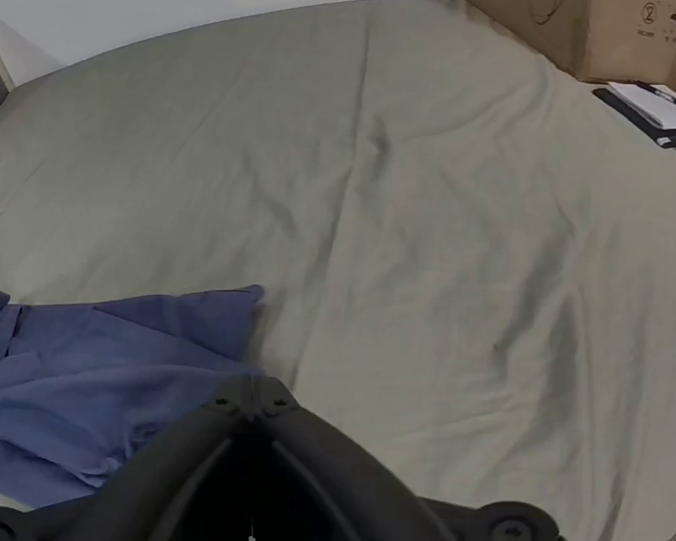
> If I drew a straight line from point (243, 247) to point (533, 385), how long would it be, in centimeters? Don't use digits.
Twenty-six centimetres
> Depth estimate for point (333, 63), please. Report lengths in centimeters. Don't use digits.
Fifty-eight centimetres
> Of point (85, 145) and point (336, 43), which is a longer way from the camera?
Point (336, 43)
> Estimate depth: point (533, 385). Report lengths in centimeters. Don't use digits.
Twenty-four centimetres
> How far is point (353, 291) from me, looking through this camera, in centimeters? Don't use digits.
Thirty centimetres
